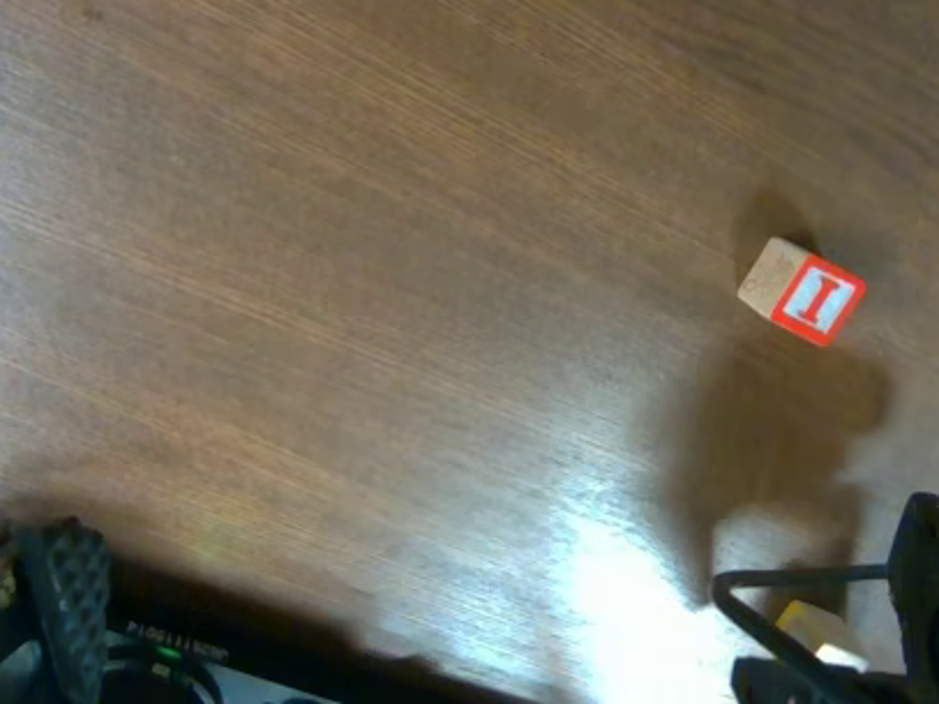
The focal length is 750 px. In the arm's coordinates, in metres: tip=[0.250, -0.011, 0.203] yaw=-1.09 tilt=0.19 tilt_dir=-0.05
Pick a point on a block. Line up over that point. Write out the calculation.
Block: at (801, 289)
Spot straight below the gripper: (422, 219)
Offset right in the image ≈ 0.147 m
Offset up in the image ≈ -0.024 m
Image right, in the arm's axes = (cos(yaw), sin(yaw)) = (cos(-1.09), sin(-1.09)) = (0.462, -0.887)
Image up, in the arm's axes = (-sin(yaw), cos(yaw)) = (0.887, 0.462)
Move = offset right × image right + offset up × image up = 0.147 × (0.462, -0.887) + (-0.024) × (0.887, 0.462) = (0.047, -0.141) m
Target = tip + move = (0.250, -0.011) + (0.047, -0.141) = (0.297, -0.152) m
Distance to move = √(0.047² + (-0.141)²) = 0.149 m
Lined up before moving (within 0.02 m)? 0.149 ≥ 0.02, so no
